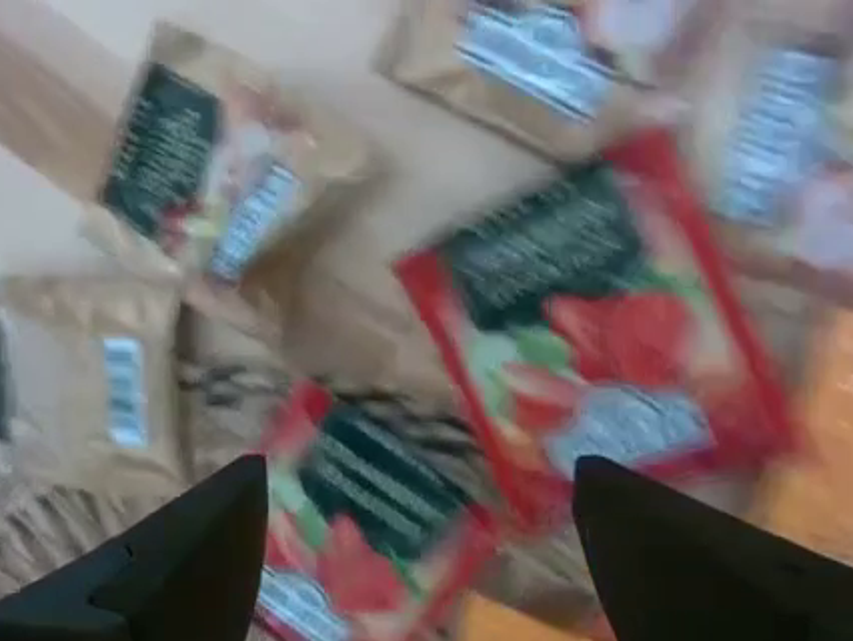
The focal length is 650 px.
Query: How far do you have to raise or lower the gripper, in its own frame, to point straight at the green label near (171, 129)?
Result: up: 5.4 cm
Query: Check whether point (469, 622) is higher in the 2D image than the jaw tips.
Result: no
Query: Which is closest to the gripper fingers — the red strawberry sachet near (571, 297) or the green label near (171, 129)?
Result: the red strawberry sachet
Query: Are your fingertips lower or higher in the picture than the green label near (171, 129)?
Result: lower
